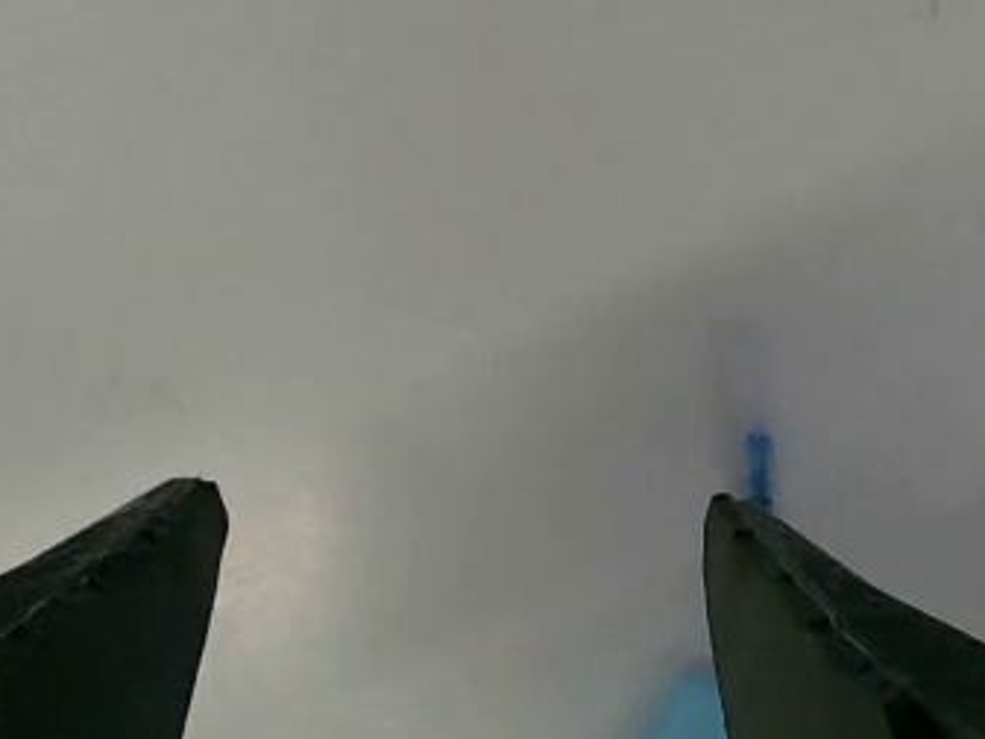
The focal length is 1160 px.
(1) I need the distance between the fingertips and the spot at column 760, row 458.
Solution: 20.7 cm from the fingertips.
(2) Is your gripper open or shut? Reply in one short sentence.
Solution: My gripper is open.
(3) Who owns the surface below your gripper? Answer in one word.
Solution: Unknown
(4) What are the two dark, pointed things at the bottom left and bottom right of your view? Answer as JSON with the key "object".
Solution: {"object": "gripper fingers"}
